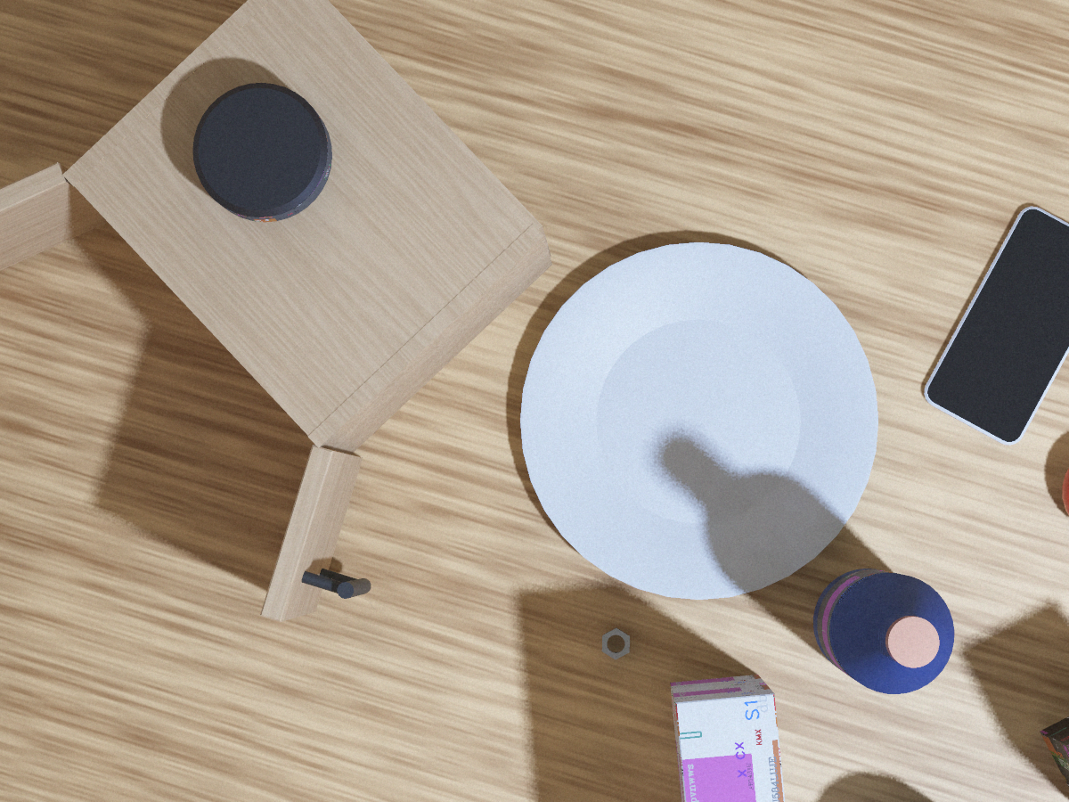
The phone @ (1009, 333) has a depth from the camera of 1.9 m.
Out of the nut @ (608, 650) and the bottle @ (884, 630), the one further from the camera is the nut.
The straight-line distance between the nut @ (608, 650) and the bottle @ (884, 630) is 0.3 m.
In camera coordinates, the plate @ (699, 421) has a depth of 1.9 m.
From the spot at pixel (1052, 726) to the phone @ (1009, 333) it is 0.3 m.
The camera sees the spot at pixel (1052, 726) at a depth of 1.8 m.
